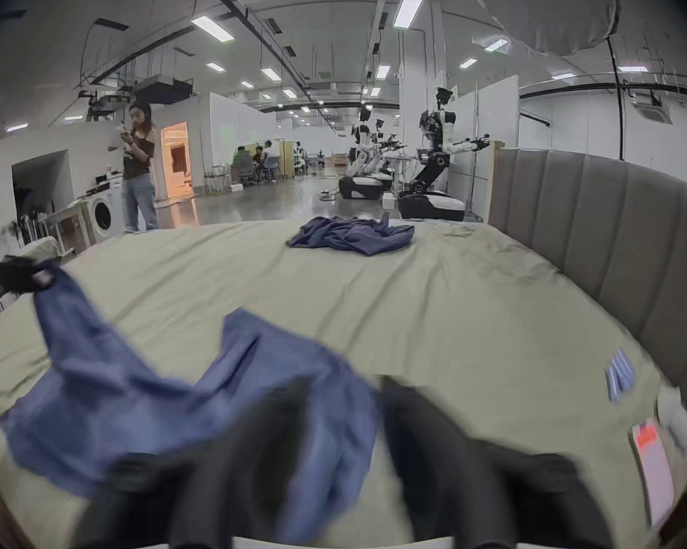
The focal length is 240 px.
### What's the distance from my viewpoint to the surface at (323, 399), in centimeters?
23.8 cm.

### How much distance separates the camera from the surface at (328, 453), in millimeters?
182 mm.

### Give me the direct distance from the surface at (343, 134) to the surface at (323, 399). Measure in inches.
320.1 in.

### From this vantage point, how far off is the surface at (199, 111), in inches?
207.4 in.

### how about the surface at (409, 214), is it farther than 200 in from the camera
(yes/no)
No.

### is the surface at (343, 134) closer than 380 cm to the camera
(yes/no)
No.

